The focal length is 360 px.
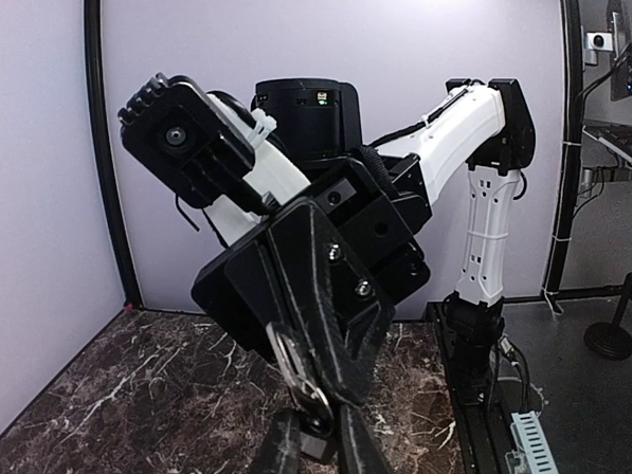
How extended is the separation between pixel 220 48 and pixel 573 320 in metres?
0.922

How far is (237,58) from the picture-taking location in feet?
2.109

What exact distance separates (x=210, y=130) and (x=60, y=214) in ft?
2.287

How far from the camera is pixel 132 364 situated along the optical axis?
0.602m

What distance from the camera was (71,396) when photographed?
500 millimetres

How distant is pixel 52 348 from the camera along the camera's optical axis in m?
0.571

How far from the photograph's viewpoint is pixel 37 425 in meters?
0.421

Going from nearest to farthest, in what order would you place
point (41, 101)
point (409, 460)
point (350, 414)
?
point (350, 414) → point (409, 460) → point (41, 101)

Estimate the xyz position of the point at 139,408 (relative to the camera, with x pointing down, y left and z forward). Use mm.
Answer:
(279, 285, 495)

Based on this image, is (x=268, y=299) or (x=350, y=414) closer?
(x=350, y=414)

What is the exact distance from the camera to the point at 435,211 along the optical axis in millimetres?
705

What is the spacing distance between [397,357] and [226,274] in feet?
1.752

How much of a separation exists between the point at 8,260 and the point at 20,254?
0.030 m

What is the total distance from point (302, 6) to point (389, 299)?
0.633 meters

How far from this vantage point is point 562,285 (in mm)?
727

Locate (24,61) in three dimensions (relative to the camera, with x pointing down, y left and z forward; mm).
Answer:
(-331, 553, 477)

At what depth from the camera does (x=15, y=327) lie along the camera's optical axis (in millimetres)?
484

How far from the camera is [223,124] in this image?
0.127m

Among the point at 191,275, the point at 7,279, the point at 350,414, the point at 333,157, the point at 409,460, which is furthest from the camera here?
the point at 191,275

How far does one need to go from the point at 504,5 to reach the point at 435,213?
0.446 m

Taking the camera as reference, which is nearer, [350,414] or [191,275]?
[350,414]

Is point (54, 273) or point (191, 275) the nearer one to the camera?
point (54, 273)

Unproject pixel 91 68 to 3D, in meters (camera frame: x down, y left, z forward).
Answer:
(-0.384, 0.512, 0.657)
